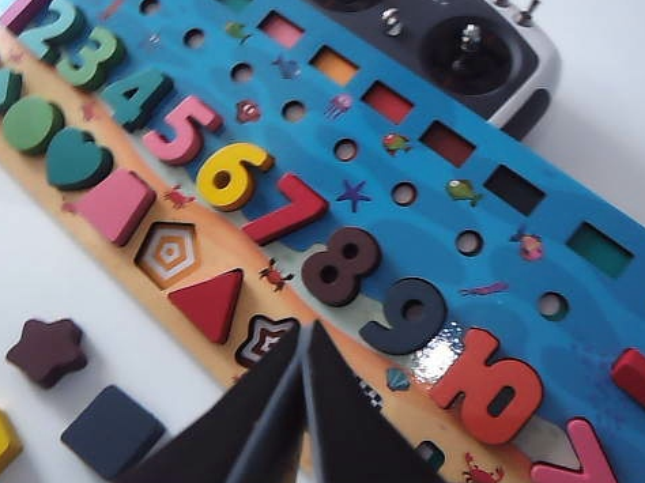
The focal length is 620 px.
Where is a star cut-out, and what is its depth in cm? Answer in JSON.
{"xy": [45, 353], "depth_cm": 29.5}
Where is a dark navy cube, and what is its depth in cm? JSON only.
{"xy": [112, 434], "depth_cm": 27.6}
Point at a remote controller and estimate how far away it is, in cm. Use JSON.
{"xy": [457, 30], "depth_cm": 34.2}
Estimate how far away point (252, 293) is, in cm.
30.0
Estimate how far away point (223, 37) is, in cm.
34.5
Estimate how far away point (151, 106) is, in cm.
33.8
